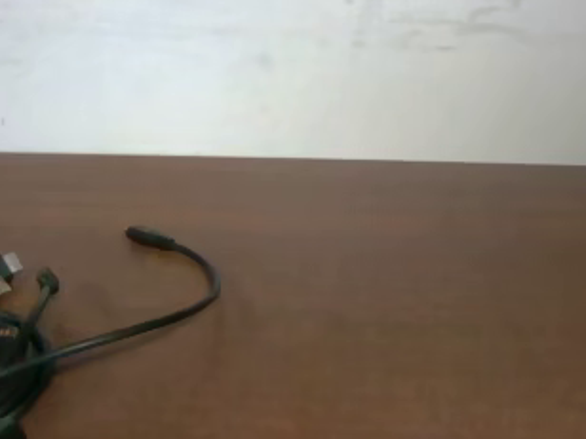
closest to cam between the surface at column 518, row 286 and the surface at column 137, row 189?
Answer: the surface at column 518, row 286
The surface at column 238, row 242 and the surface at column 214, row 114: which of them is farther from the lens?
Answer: the surface at column 214, row 114
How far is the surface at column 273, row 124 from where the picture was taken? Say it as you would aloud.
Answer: sixty-two centimetres
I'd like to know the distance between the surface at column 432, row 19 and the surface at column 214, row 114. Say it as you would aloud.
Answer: twenty-three centimetres
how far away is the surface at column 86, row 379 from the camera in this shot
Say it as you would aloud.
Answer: thirty-six centimetres
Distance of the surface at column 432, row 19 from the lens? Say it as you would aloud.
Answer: fifty-six centimetres
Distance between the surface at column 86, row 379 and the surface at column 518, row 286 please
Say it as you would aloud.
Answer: twenty-nine centimetres
